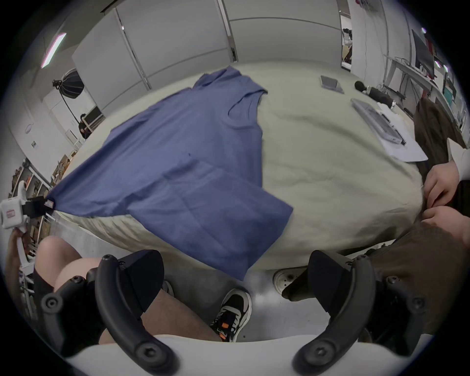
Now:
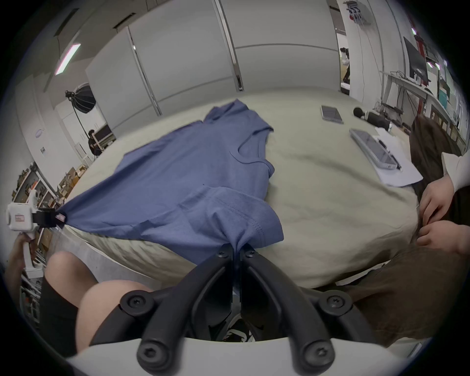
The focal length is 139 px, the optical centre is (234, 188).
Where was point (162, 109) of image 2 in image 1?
[152, 83]
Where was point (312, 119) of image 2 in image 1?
[310, 86]
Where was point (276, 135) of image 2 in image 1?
[270, 97]
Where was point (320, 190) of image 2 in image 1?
[321, 151]
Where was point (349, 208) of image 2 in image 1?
[354, 174]
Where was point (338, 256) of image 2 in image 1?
[343, 228]
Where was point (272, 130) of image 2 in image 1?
[266, 92]
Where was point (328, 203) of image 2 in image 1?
[330, 166]
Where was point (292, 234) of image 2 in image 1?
[290, 199]
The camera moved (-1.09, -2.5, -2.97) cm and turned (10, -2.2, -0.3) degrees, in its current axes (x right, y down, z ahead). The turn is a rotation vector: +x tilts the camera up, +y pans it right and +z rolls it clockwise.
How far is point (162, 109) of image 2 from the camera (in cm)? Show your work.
In image 1: (152, 83)
Lens distortion: too large to triangulate
Estimated depth ≈ 137.4 cm
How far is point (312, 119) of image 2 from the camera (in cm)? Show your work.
In image 1: (310, 86)
Lens distortion: too large to triangulate
Estimated depth ≈ 37.0 cm
